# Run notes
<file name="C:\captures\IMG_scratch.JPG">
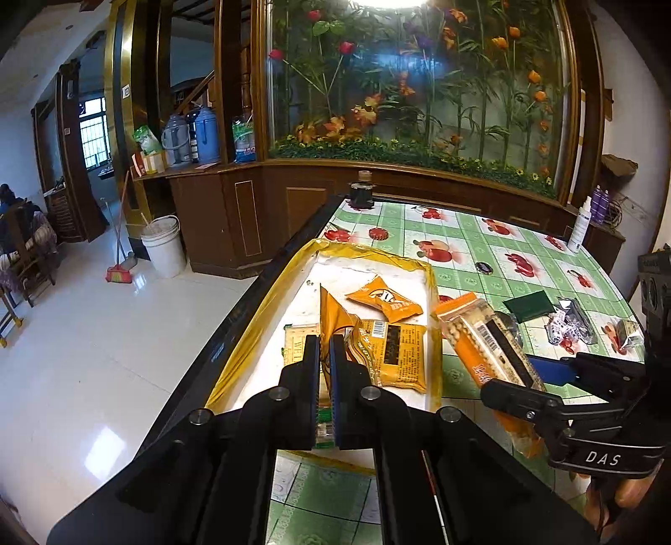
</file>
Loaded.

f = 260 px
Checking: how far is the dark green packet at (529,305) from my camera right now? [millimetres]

301mm

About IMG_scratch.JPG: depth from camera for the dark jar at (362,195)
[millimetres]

610mm

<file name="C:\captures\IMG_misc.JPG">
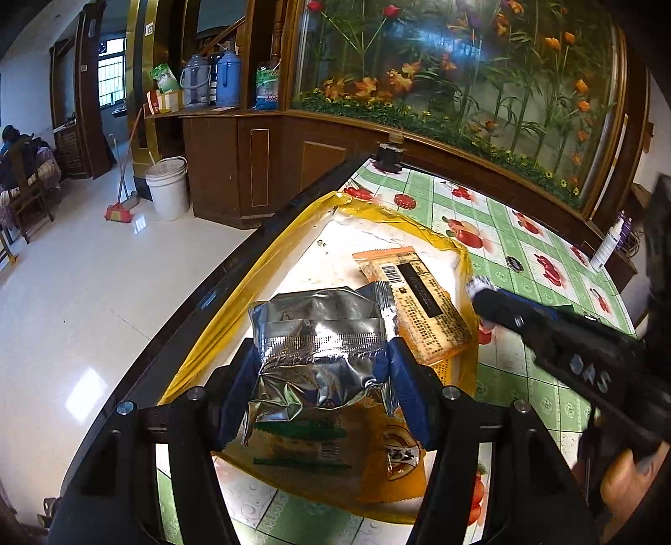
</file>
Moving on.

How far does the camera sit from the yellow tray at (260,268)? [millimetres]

200mm

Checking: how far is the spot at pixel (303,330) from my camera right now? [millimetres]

110mm

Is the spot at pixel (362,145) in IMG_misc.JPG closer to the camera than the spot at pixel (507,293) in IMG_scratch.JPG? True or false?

False

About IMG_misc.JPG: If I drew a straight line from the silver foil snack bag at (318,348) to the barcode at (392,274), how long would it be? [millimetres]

126mm

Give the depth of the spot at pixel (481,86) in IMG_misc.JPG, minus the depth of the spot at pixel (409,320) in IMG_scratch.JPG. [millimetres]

490mm

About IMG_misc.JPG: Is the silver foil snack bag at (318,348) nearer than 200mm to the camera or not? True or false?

True

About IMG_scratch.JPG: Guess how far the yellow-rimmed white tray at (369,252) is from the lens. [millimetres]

376mm

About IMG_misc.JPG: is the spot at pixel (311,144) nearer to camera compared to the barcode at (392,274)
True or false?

False

